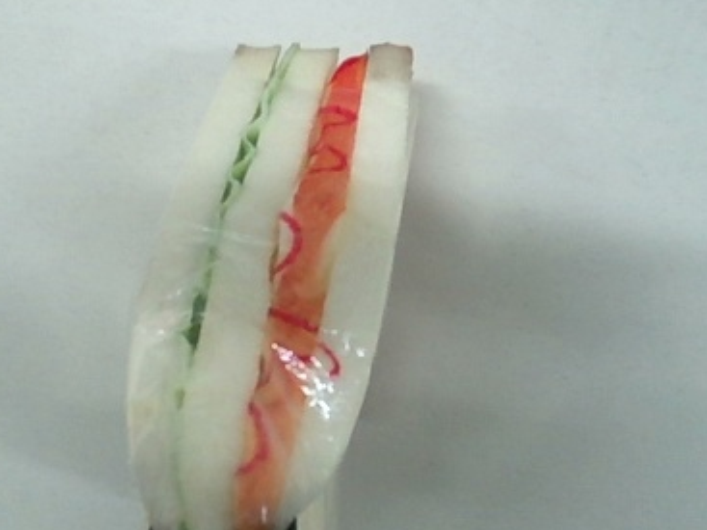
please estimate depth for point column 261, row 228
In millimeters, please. Approx. 151 mm
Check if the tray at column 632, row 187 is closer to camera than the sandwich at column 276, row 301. No
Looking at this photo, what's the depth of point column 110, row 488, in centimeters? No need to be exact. Approx. 26 cm
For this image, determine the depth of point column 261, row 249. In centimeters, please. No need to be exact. Approx. 15 cm
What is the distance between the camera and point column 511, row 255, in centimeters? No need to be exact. Approx. 23 cm
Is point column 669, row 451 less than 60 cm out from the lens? Yes
